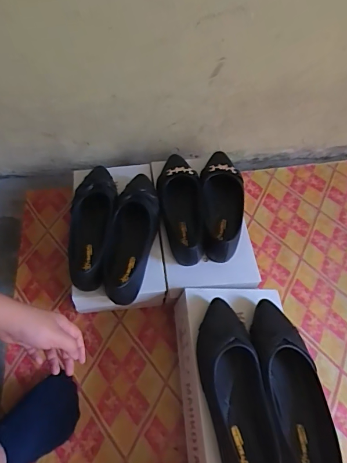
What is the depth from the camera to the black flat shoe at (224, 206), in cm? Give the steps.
Edges: (220, 151), (225, 262)
True size across the view ≈ 21.1 cm
Apparent size = sqrt((225 - 220)^2 + (262 - 151)^2) = 111 px
Focal length ≈ 370 px
Depth = focal length * true size / apparent size = 370 * 21.1 / 111 = 70.3 cm
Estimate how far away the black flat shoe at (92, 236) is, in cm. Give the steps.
Edges: (101, 166), (79, 290)
True size across the view ≈ 23.4 cm
Apparent size = sqrt((101 - 79)^2 + (290 - 166)^2) = 126 px
Depth = focal length * true size / apparent size = 370 * 23.4 / 126 = 68.7 cm
